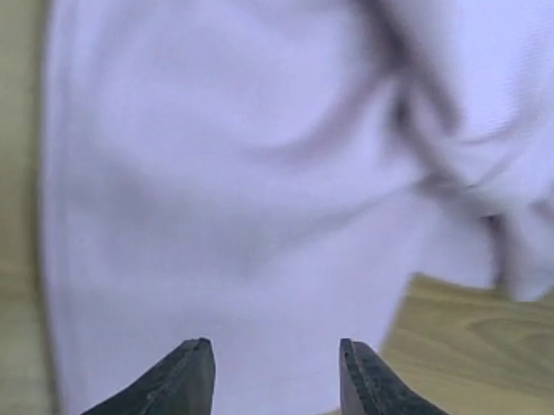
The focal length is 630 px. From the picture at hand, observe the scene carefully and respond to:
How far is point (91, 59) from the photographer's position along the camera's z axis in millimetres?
191

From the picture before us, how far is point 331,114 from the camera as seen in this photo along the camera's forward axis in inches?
8.87

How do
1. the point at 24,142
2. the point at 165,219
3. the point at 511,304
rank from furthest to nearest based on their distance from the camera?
the point at 511,304, the point at 165,219, the point at 24,142

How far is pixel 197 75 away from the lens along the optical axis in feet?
0.683

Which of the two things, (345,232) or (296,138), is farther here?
(345,232)

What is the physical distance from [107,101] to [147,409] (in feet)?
0.395

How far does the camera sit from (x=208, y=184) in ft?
0.693

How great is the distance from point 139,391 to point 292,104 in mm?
136

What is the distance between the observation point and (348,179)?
8.63 inches

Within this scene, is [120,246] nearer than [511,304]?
Yes

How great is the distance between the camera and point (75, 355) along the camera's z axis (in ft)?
0.644

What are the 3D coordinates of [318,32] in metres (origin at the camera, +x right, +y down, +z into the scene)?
(0.015, -0.060, 0.225)

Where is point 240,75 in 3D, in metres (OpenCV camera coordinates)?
(-0.012, -0.043, 0.215)

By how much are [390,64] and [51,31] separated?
112mm

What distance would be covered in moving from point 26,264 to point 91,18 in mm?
74

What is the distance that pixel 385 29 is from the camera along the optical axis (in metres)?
0.224

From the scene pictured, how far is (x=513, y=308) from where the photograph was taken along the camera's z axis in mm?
308

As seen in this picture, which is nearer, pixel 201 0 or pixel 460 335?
pixel 201 0

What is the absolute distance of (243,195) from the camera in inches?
8.48

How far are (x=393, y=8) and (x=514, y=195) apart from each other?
0.260 ft

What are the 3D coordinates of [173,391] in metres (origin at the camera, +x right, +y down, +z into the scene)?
(-0.018, 0.032, 0.105)

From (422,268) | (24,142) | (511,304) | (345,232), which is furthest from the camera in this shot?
(511,304)

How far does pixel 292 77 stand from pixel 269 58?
0.010 m
